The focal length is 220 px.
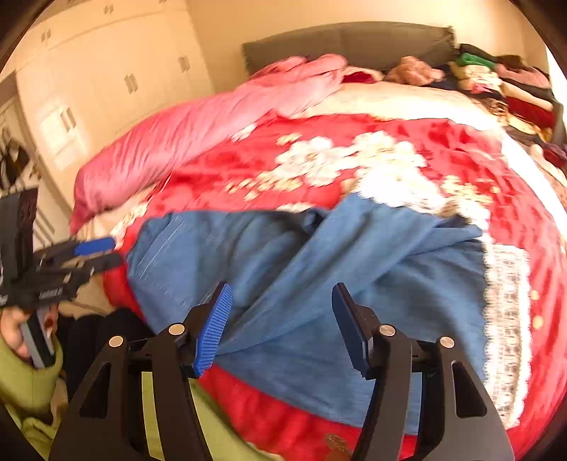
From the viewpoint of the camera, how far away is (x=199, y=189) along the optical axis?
17.44 inches

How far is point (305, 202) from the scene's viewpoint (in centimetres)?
31.1

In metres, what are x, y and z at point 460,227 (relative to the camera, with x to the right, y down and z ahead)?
(0.206, -0.006, 0.186)

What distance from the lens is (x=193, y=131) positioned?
57.0 cm

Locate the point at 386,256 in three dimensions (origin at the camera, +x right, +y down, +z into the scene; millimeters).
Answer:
(99, 22, 187)

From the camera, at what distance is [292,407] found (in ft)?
0.46

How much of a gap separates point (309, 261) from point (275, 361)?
0.10 m

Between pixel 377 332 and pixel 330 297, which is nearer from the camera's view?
pixel 377 332

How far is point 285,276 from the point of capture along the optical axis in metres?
0.20

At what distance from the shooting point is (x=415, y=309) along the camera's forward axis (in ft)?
0.52

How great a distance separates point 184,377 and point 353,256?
0.17m

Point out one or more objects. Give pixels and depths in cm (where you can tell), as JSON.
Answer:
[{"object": "green sleeve", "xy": [28, 383]}, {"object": "lace-edged cloth", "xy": [507, 319]}, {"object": "pants", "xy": [319, 266], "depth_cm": 19.8}]

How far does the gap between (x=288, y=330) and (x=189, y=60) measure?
311.8 cm

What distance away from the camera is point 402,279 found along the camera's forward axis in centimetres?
18.0

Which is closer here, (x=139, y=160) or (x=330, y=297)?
(x=330, y=297)

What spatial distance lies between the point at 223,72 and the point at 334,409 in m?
3.19

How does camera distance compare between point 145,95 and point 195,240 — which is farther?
point 145,95

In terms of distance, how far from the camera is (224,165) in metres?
0.47
